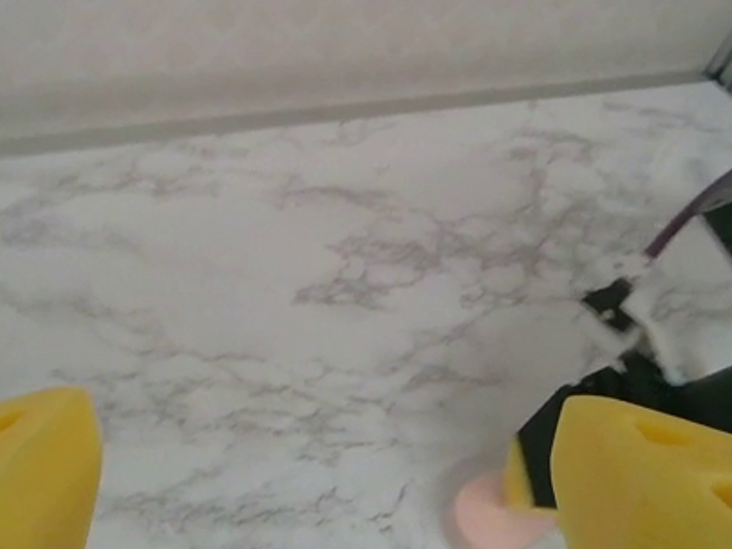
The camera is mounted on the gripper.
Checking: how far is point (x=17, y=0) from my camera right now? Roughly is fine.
approx. 43 cm
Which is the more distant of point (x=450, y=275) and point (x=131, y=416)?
point (x=450, y=275)
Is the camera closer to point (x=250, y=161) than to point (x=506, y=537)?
no
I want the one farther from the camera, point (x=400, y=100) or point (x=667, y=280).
point (x=400, y=100)
